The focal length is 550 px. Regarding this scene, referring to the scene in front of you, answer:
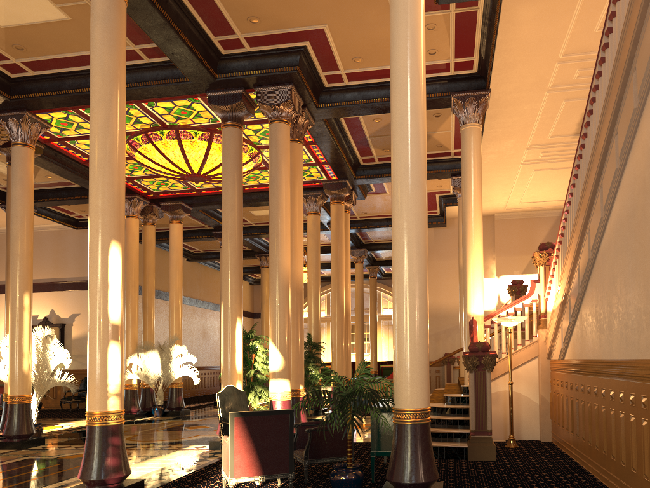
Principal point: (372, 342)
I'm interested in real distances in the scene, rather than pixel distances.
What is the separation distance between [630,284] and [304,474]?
13.8ft

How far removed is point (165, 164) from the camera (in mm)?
11900

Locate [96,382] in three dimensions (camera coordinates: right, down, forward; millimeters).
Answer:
(-2790, 408, 5665)

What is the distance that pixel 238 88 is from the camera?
902 cm

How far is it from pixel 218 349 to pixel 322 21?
821 inches

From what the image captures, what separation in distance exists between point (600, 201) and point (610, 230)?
45 cm

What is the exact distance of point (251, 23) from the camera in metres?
7.82

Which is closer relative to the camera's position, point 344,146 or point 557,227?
point 344,146

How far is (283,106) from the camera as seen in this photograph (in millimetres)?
9012

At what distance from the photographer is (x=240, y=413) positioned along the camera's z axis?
538cm

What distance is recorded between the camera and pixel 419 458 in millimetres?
5135

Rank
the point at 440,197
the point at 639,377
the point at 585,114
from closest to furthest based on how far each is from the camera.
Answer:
the point at 639,377 → the point at 585,114 → the point at 440,197

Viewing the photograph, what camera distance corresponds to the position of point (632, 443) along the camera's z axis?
4956 mm

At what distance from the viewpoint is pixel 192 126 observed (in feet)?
36.2

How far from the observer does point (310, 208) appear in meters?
14.7

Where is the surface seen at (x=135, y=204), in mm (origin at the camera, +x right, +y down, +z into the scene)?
(-6215, -3635, 14603)

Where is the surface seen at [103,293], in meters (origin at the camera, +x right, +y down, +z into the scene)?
(-2.74, -0.51, 5.70)

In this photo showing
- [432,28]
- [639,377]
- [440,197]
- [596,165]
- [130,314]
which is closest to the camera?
[639,377]

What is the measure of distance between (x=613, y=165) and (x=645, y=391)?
2269 millimetres

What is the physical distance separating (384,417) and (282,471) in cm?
116

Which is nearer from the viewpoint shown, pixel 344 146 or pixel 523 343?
pixel 344 146

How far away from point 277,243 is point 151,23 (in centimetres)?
342

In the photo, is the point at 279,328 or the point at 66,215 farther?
the point at 66,215
